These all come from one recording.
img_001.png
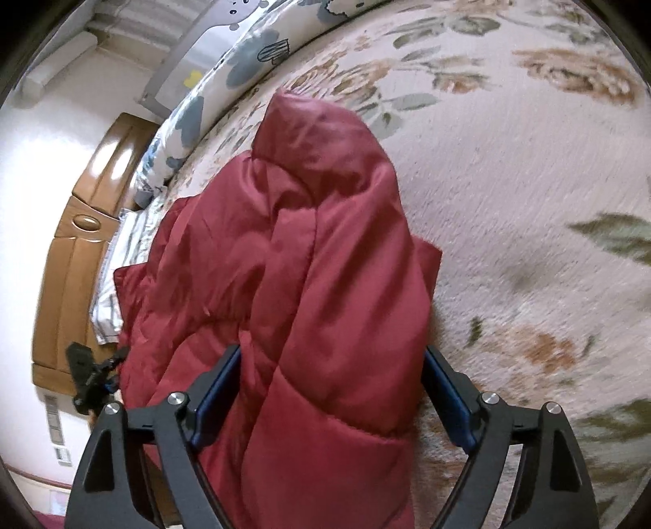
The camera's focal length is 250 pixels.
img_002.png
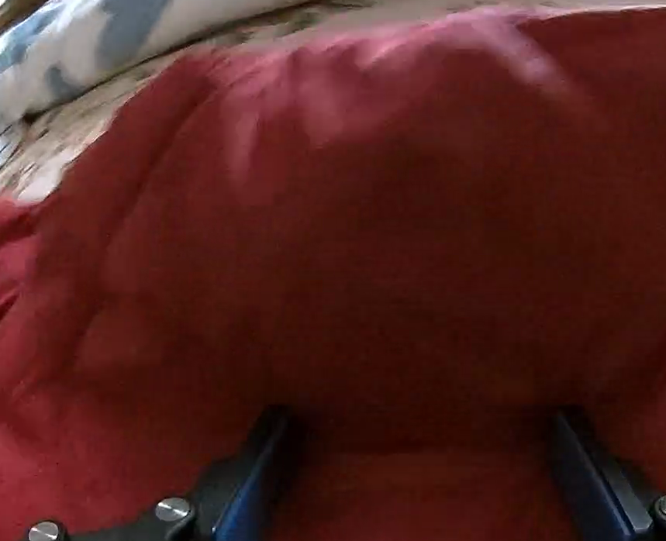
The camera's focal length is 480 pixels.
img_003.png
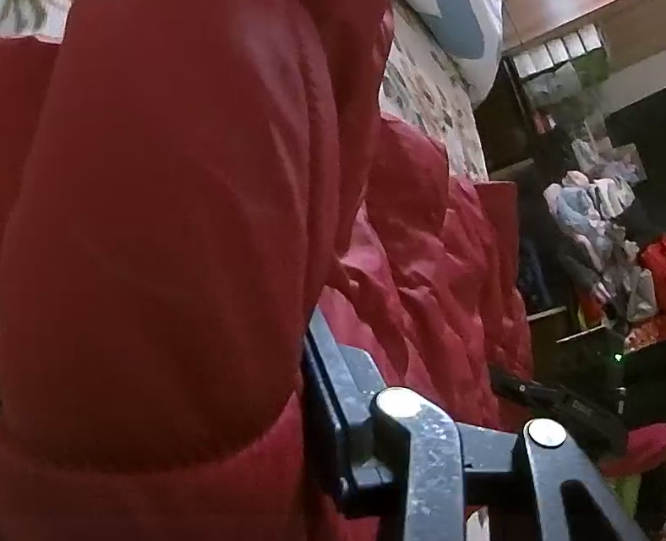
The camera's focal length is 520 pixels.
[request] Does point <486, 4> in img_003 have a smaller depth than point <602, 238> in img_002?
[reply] no
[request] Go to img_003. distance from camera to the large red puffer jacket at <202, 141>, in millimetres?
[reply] 69
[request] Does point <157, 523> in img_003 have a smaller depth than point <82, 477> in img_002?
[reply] yes
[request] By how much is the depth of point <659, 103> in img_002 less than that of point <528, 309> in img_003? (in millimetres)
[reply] 1882
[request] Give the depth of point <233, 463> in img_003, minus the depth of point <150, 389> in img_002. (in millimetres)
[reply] -49
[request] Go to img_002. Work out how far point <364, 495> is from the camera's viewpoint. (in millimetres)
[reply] 105
